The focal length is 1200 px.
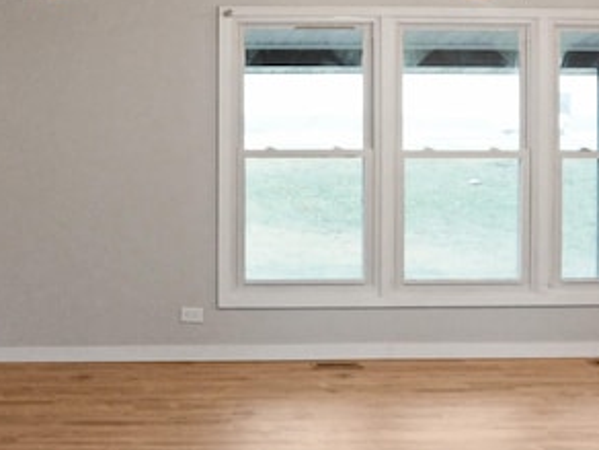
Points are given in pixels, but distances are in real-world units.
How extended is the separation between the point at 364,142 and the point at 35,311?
230 cm

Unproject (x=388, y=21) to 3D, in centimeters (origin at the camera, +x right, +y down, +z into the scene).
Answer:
(56, -127, 751)

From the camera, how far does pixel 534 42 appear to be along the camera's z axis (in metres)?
7.58

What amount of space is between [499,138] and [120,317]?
266cm

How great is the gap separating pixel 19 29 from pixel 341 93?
2.02 meters

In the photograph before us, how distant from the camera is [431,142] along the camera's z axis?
7655mm

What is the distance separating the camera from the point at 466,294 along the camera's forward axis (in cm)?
758

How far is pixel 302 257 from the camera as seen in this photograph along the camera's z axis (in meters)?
7.64

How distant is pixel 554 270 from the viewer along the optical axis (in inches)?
301

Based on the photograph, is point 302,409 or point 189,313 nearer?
point 302,409

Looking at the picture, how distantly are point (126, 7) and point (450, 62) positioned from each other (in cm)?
206

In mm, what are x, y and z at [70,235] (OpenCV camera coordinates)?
(-1409, 65, 7452)

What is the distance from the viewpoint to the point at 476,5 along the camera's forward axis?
7564mm

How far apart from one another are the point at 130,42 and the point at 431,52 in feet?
6.21

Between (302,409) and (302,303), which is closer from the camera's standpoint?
(302,409)

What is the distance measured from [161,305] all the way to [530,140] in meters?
2.56

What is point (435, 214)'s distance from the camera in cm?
767

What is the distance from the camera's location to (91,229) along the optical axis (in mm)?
7463

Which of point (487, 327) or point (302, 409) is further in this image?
point (487, 327)

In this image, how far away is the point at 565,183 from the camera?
25.1 ft

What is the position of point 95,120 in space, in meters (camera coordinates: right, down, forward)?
(-1.26, -0.64, 7.46)
